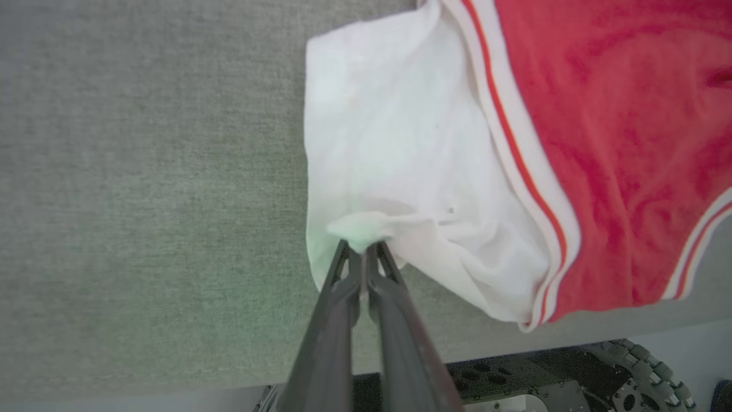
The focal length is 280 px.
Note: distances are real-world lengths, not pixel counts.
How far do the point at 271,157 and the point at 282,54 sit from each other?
0.135 feet

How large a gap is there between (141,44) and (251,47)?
0.040 meters

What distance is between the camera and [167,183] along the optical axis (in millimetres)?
111

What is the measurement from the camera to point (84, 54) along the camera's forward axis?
98 mm

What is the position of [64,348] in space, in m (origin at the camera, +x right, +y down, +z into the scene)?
(-0.130, 0.065, 0.112)

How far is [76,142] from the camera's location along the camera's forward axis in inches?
4.02

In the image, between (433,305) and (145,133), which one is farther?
(433,305)

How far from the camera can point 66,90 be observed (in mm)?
98

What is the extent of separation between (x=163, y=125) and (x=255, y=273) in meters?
0.070

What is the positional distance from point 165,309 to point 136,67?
9.9 cm

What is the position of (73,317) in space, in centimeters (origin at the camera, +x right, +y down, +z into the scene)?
(-12.3, 5.0, 11.1)

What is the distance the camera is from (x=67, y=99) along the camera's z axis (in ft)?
0.325

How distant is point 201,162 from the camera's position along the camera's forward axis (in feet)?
0.368

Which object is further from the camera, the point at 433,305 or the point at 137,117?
the point at 433,305

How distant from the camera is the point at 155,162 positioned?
0.109m

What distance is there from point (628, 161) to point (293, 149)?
0.564 ft

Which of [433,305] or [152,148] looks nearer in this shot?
[152,148]

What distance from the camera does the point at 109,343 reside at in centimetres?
11.6

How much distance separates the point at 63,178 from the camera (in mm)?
103

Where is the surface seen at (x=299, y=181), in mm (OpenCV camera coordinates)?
(-28, -7, 120)
